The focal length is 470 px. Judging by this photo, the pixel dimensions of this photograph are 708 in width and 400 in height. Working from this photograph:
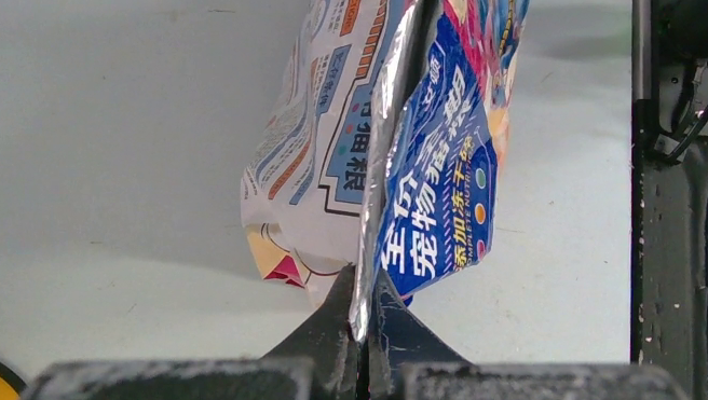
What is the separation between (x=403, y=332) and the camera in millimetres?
90

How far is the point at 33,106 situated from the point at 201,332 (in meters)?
0.262

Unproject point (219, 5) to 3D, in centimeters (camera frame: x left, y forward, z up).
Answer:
(12.7, 45.3, 18.4)

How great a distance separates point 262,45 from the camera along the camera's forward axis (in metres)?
0.443

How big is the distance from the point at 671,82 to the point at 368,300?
17.03 inches

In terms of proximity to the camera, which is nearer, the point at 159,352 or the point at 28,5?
the point at 159,352

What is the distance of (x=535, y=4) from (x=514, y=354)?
1.065 ft

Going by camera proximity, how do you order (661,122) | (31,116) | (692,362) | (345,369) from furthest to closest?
(31,116)
(661,122)
(692,362)
(345,369)

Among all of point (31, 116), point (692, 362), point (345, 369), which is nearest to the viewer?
point (345, 369)

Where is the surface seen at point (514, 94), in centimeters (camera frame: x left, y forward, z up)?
(-14.8, 42.5, 9.7)

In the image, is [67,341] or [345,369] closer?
[345,369]

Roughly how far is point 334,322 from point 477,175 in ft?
0.565

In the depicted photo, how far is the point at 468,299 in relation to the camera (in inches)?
15.30

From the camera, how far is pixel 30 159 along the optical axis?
429 millimetres

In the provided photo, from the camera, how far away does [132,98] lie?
1.433ft

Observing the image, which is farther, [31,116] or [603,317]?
[31,116]

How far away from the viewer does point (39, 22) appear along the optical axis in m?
0.457

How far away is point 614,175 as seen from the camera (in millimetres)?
406

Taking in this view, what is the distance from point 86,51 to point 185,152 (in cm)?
14.0

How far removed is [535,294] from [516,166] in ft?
0.374

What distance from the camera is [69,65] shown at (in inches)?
17.56

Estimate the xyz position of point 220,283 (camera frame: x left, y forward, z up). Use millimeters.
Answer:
(114, 399, -72)

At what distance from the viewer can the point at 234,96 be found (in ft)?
1.422
